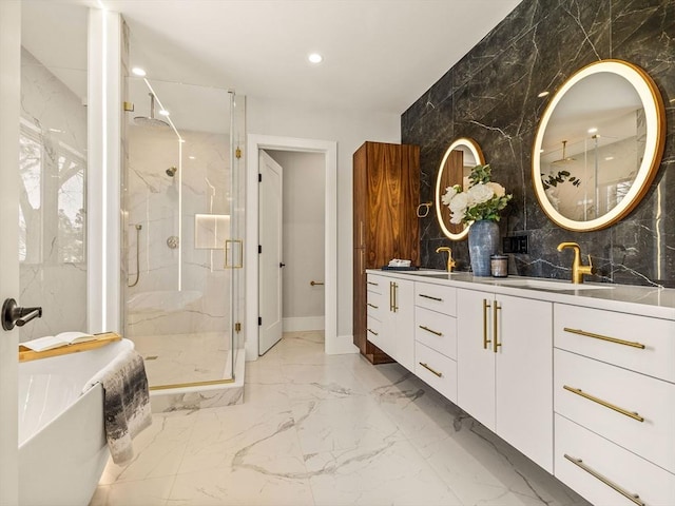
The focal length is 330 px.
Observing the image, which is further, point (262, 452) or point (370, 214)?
point (370, 214)

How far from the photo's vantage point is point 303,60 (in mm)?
2648

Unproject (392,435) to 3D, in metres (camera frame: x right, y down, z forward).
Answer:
(0.31, 1.03, 1.89)

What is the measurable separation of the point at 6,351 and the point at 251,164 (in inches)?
110

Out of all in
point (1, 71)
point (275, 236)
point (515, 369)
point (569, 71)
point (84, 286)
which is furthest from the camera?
point (275, 236)

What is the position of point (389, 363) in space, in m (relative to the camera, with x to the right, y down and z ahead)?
(0.49, 1.03, 3.13)

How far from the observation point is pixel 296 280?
14.6 ft

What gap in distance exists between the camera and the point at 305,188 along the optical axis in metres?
4.46

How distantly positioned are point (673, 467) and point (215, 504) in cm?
151

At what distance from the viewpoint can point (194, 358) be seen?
282cm

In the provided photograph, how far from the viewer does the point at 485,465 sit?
1.62 metres

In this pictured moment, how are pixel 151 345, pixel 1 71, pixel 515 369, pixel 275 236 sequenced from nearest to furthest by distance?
pixel 1 71 → pixel 515 369 → pixel 151 345 → pixel 275 236

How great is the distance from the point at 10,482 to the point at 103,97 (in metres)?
2.28

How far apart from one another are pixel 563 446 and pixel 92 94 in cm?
307

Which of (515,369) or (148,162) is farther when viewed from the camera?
(148,162)

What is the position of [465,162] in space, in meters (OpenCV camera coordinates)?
(0.99, -0.69, 2.58)

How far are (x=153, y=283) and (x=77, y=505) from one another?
6.82 ft

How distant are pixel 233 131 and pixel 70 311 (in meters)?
1.88

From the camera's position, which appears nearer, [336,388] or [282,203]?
[336,388]

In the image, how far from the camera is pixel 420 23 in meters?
2.21

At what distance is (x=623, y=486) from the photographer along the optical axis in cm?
94

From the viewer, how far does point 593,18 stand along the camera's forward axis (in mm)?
1590

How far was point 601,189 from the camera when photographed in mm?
1551
